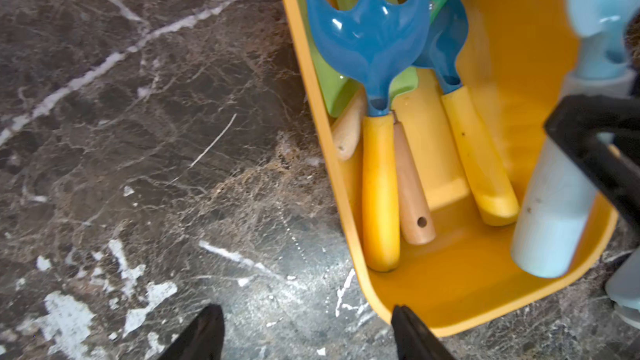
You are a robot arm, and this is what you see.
the wooden handle near (417, 225) side-to-side offset from the gripper axis: 75 mm to the right.
forward TCP travel left to the shallow yellow plastic storage box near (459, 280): 57 mm.
the shallow yellow plastic storage box left-right relation to gripper: Right.
the wooden handle near (417, 225) approach depth from fingertips: 80 mm.
